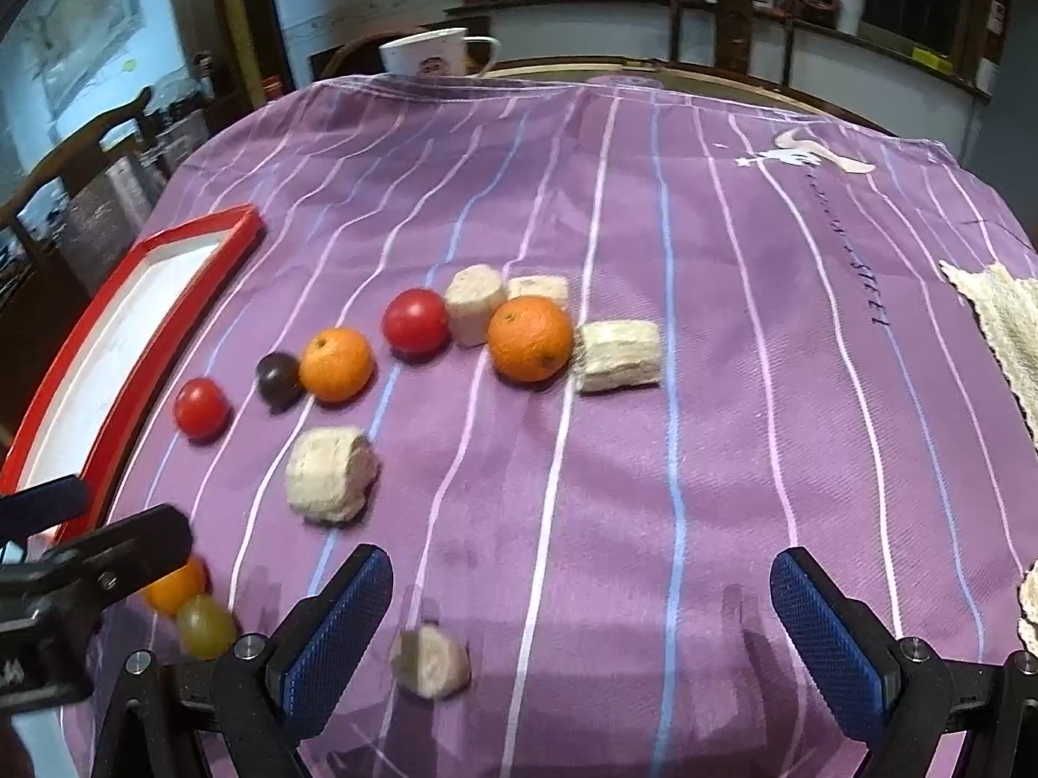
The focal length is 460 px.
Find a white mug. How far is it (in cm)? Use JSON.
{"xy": [439, 51], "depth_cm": 38.0}
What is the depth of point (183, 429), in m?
0.17
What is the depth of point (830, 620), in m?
0.08
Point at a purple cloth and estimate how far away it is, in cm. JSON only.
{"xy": [640, 719], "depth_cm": 11.7}
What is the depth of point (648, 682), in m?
0.12
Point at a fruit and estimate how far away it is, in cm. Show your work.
Position in the image: (531, 336)
Edge pixels: (530, 296), (530, 382)
Span in the image = 382 - 296 = 86 px
Physical span ≈ 3.5 cm
Distance = focal length · physical span / span in the image = 460 · 3.5 / 86 = 18.7 cm
